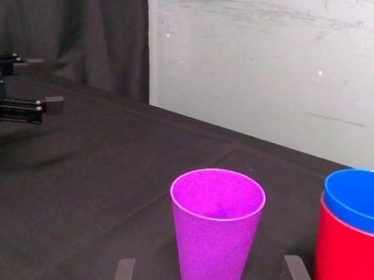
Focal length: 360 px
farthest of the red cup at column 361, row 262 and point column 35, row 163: Point column 35, row 163
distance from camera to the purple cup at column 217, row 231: 21.5cm
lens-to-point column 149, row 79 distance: 96.9cm
